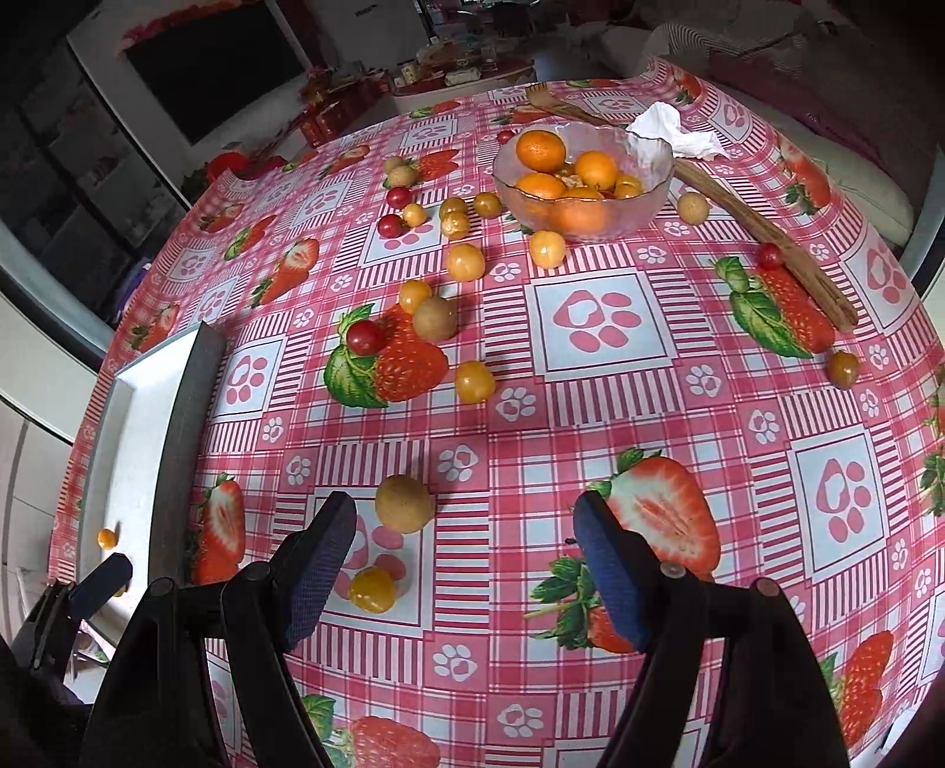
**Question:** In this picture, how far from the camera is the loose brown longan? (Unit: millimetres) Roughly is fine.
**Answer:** 148mm

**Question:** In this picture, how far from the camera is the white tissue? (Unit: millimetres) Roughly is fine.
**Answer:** 208mm

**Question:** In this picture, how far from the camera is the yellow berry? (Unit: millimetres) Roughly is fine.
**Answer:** 138mm

